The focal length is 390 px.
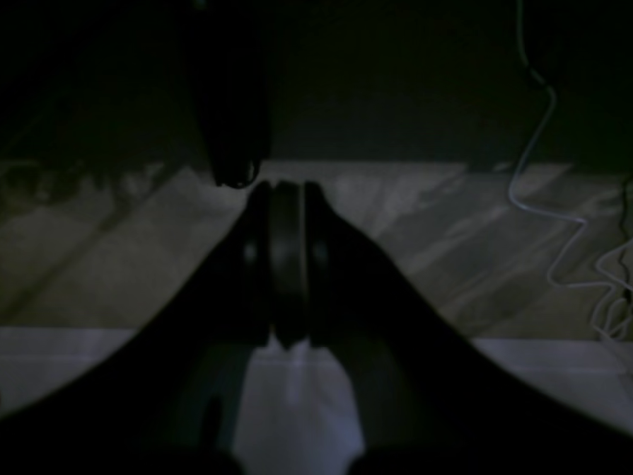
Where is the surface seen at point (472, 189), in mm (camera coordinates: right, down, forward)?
(309, -95, 784)

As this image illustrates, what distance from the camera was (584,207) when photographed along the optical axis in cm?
82.8

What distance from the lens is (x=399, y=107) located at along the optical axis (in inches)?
25.88

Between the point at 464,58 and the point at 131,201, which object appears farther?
the point at 131,201

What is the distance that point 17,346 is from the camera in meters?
1.123

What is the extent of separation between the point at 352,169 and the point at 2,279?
3.007ft

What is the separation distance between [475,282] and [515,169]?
34.2 cm

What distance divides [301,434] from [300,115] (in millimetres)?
821

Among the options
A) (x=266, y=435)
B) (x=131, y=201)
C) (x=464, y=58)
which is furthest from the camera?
(x=266, y=435)

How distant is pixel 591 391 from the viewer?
1.152 m

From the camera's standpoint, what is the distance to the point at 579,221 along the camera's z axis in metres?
0.857

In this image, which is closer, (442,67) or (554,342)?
(442,67)

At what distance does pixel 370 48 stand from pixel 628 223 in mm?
700

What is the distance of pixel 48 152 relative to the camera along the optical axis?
69.6 centimetres

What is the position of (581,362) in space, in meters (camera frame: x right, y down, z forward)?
(0.790, 0.373, 1.187)

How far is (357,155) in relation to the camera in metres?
0.716

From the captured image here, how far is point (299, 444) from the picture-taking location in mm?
1020

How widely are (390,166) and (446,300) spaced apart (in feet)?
1.554

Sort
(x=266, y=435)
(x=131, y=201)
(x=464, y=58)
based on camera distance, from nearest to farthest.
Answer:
(x=464, y=58)
(x=131, y=201)
(x=266, y=435)

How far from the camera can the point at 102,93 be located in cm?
62.6

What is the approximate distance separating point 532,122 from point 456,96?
153mm

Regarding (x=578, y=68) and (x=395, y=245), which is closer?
(x=578, y=68)

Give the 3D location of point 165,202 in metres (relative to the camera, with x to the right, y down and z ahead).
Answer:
(-0.311, -0.071, 0.787)
